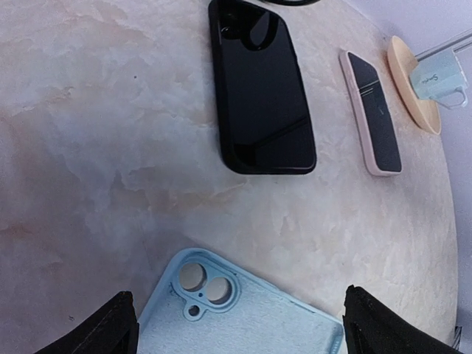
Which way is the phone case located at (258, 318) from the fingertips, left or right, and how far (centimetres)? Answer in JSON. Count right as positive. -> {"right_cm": 1.2}
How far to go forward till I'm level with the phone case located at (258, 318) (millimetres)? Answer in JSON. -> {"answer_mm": 30}
